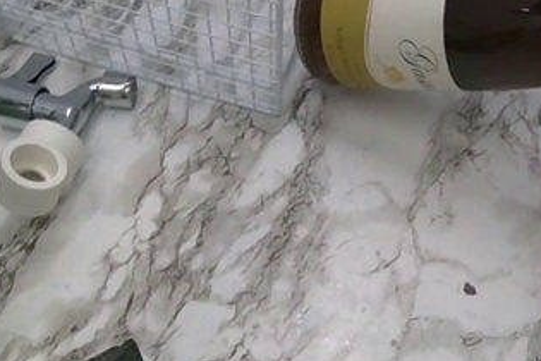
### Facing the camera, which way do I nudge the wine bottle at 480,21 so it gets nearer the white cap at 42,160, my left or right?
right

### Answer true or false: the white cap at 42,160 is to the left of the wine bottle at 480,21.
true

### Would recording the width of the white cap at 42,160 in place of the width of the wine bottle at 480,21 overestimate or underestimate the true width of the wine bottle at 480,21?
underestimate

